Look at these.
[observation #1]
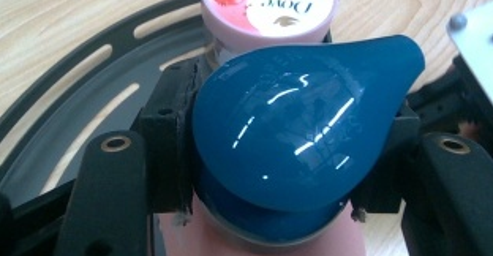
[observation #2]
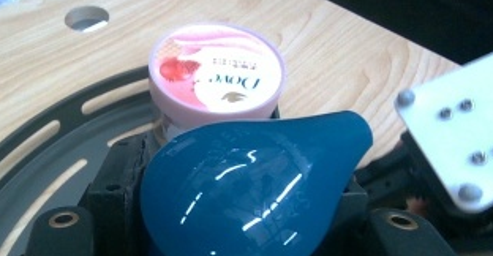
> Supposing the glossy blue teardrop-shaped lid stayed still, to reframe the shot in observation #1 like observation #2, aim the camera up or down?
Up
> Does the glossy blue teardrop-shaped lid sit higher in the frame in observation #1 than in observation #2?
Yes
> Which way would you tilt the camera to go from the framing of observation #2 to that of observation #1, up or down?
Down
